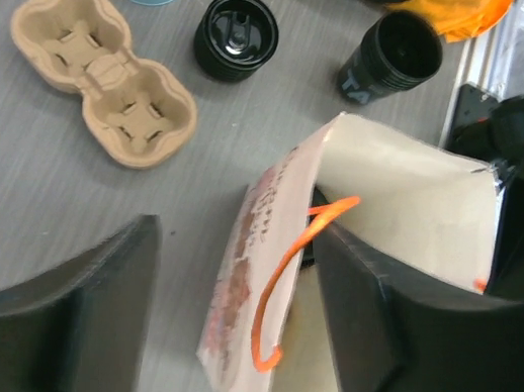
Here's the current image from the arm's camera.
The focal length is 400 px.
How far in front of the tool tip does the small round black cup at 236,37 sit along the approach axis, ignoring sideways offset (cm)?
Approximately 33.6 centimetres.

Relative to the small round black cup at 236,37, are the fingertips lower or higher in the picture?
Lower.

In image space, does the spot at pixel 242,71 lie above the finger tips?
Yes.

